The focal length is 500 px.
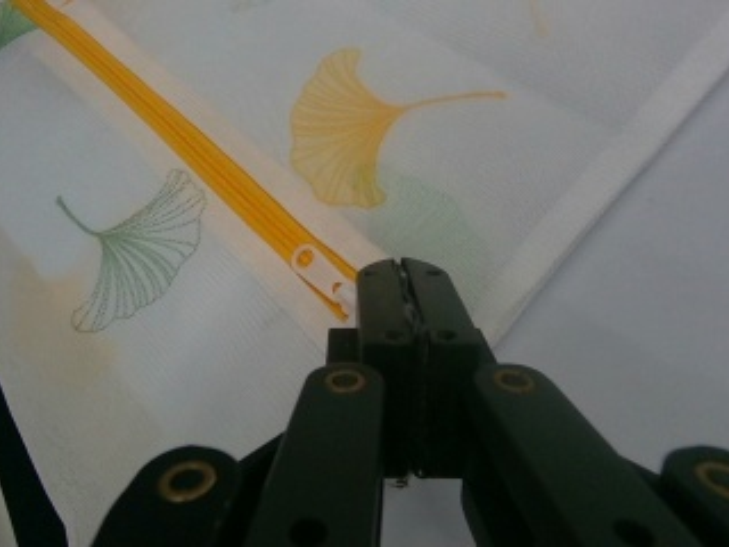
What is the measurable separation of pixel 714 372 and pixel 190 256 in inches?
5.37

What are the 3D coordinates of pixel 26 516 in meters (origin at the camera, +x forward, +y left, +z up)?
(0.130, 0.090, -0.065)

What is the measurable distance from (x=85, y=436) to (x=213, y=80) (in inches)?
4.60

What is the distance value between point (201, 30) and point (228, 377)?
0.12 metres

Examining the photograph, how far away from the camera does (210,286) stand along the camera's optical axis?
141mm

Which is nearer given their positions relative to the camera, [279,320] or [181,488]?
[181,488]

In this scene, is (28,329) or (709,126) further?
(28,329)

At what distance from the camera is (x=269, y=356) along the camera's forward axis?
0.13 meters

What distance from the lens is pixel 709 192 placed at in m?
0.12

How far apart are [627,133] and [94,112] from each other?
0.561 ft

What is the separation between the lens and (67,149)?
0.556 ft

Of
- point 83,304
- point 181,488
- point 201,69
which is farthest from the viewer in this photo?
point 201,69

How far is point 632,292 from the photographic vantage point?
11.9 cm

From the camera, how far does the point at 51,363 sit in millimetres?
143

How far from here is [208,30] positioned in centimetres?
17.4

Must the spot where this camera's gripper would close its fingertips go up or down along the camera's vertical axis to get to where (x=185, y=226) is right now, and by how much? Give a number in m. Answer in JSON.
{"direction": "up", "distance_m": 0.021}

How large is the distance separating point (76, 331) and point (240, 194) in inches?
2.49

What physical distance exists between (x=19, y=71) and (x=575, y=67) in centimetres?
20.1

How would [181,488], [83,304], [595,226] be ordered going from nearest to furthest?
[181,488]
[595,226]
[83,304]

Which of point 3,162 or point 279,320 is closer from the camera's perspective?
point 279,320

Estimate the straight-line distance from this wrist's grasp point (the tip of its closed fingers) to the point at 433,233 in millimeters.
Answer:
29

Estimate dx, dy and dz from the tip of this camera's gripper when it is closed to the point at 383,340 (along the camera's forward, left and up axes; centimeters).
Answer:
(-3.7, 0.4, -0.4)

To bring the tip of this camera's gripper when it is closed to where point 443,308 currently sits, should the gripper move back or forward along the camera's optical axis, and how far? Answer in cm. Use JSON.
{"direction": "back", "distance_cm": 3.1}

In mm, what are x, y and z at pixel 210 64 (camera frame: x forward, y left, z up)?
(168, 53, 71)

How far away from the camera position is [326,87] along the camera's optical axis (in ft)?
0.51

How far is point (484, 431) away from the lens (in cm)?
6.5

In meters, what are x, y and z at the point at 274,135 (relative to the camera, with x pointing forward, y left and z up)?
(0.153, 0.028, 0.043)
